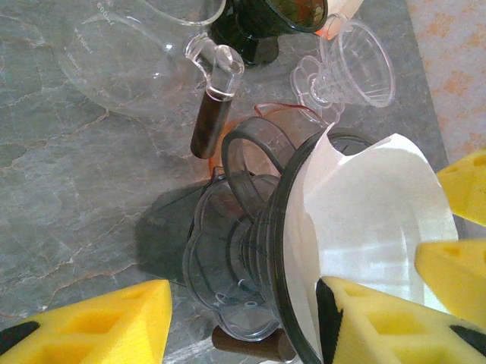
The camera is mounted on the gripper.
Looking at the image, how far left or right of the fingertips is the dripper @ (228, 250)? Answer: The lateral move that lines the hand up with the dripper @ (228, 250) is 8 millimetres to the left.
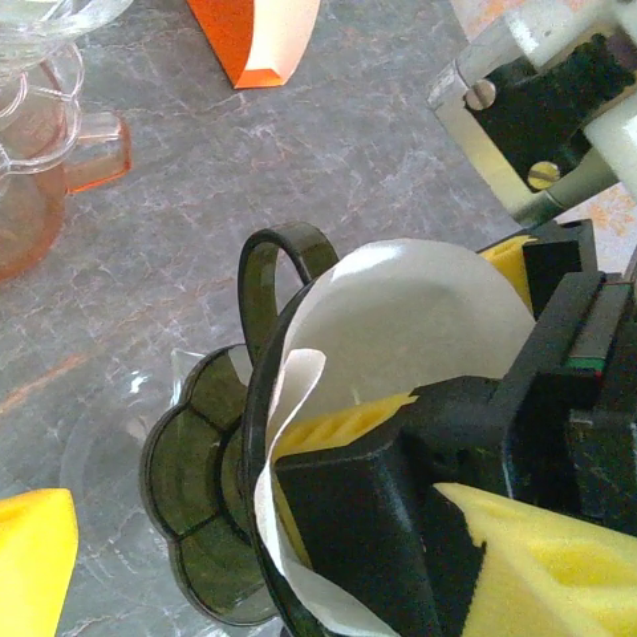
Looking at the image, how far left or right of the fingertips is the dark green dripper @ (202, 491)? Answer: The lateral move that lines the hand up with the dark green dripper @ (202, 491) is 15 millimetres to the left.
